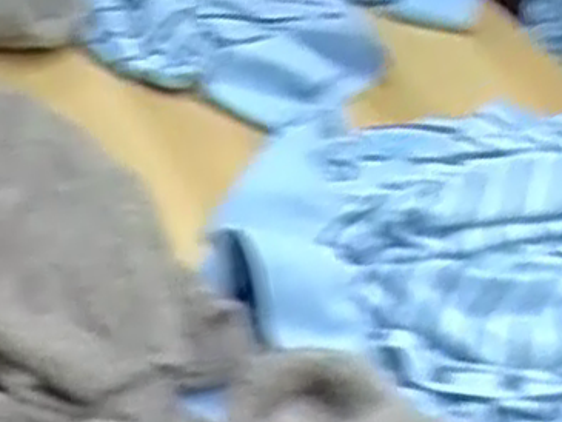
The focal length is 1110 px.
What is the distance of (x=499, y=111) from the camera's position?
985mm

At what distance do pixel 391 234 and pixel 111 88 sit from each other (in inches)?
12.95

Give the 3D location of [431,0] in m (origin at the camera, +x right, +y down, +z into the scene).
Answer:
(0.163, -0.226, 1.191)

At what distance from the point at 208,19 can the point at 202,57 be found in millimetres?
59

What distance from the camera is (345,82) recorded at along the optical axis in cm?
107.1

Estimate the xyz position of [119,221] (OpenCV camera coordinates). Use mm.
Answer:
(-118, 7, 814)

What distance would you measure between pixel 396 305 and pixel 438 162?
179 mm

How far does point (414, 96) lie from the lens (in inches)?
48.00

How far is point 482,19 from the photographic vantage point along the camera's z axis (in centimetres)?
118.4

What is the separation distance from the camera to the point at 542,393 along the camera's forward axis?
2.486 feet

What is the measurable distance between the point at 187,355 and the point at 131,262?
7.3 cm

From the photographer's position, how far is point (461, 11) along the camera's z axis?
1.189 metres

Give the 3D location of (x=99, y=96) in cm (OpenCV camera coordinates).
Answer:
(-17.0, -10.7, 103.3)

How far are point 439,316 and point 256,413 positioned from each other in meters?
0.184

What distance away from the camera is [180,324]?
2.526 feet

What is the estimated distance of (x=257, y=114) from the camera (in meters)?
1.050

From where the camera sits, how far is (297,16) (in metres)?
1.114
